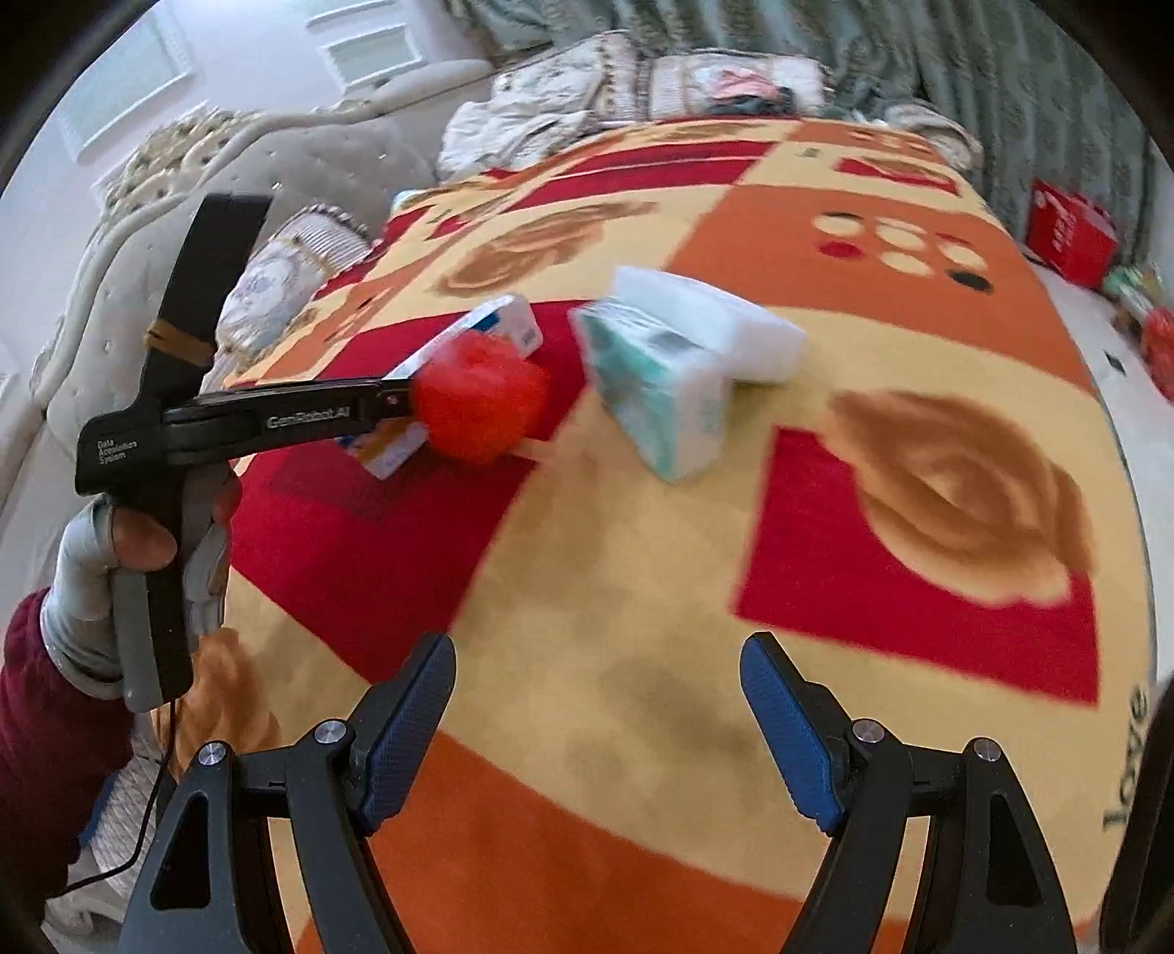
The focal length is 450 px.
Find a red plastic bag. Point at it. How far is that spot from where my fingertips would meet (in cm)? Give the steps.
Where the fingertips would meet: pixel (594, 646), depth ~ 12.9 cm
Red plastic bag: pixel (478, 395), depth ~ 18.1 cm
Ahead = object depth - fingertip depth = 18.1 - 12.9 = 5.2 cm
Right of the fingertips ~ -4.8 cm
Down from the fingertips ~ -8.9 cm
Total distance = sqrt(ahead**2 + right**2 + down**2) = sqrt(5.2**2 + (-4.8)**2 + (-8.9)**2) = 11.4 cm
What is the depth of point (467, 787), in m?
0.136
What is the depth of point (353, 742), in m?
0.070
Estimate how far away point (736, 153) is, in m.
0.427
